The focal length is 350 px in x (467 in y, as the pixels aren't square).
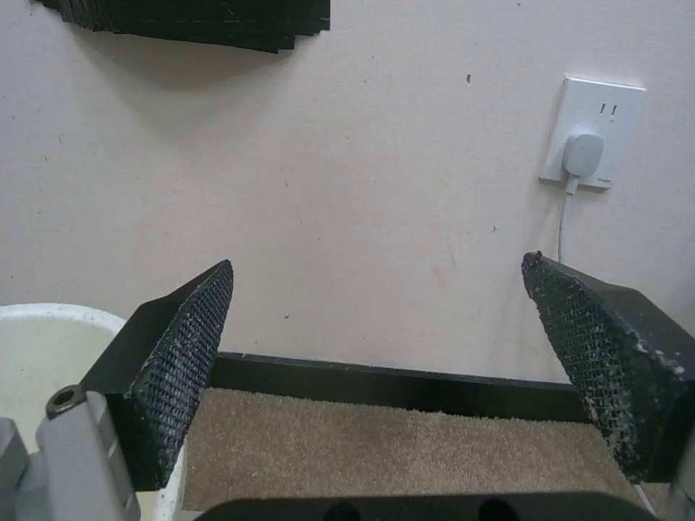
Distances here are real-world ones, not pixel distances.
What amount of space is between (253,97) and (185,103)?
83 mm

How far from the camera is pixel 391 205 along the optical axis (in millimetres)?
453

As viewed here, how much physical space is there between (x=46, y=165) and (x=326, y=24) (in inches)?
15.29

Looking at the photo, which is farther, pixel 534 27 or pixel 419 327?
pixel 419 327

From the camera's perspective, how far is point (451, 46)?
382 mm

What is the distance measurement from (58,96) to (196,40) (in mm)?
199

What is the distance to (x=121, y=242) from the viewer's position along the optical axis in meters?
0.488

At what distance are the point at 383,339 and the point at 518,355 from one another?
0.676ft

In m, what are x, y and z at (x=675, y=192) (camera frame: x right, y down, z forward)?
(0.400, -0.061, 0.425)

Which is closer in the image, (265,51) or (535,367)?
(265,51)

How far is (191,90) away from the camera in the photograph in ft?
1.352

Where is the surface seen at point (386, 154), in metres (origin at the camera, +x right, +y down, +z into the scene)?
(0.046, -0.096, 0.429)

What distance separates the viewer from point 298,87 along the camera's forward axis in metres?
0.406

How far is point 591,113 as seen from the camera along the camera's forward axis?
395mm

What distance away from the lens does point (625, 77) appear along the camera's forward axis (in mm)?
383

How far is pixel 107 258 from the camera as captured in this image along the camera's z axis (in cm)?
49.8

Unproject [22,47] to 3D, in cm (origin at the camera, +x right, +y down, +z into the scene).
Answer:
(-37.4, -18.2, 40.1)

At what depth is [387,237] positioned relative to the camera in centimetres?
47.0

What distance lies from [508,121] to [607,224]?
0.173 metres

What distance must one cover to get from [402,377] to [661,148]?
0.389 meters
